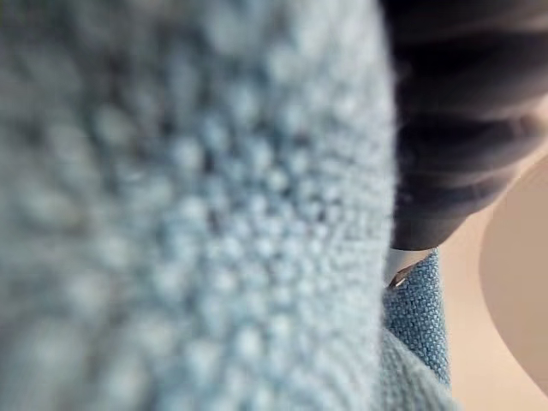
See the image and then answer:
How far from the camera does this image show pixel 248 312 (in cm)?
4.0

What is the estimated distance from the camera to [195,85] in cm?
3.6

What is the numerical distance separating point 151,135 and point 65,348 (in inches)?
1.09

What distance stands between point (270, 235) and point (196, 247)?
1.2 cm

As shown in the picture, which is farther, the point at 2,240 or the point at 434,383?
the point at 434,383

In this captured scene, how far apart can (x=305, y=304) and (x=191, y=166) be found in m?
0.030

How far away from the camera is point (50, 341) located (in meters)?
0.029

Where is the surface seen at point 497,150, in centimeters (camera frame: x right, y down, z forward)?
(4.9, -1.4, 5.9)

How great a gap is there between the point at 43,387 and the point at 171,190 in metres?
0.026

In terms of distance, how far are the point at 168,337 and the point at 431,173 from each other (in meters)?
0.072

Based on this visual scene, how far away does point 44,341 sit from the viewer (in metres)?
0.029

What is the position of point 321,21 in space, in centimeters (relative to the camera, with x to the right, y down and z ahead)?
(0.6, -2.8, 3.8)

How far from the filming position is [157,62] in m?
0.035

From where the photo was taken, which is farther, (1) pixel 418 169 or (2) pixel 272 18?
(1) pixel 418 169

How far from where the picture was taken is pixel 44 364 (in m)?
0.028

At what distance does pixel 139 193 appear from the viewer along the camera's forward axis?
3.5 cm

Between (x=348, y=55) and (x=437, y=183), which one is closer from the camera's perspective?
(x=348, y=55)

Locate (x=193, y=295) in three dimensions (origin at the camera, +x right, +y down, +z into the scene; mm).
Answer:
(-12, 11, 36)

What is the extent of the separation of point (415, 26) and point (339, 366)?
0.063 meters

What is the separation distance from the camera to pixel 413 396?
6.9 centimetres

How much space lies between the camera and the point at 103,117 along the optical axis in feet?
0.111
